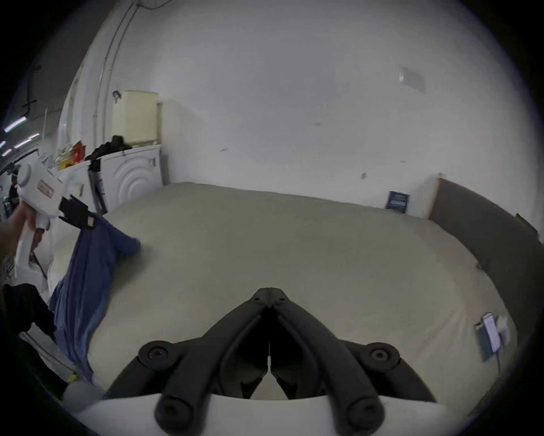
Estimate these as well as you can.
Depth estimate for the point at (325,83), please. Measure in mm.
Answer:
Approximately 728 mm.
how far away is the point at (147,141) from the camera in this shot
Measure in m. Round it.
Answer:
Approximately 0.98 m.
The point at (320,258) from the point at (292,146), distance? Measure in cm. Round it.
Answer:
Approximately 77 cm.
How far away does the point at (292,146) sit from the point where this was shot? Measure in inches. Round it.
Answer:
Approximately 37 in.
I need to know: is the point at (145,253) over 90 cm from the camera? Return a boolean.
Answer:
False
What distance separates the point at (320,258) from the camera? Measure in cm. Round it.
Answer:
Approximately 44 cm.
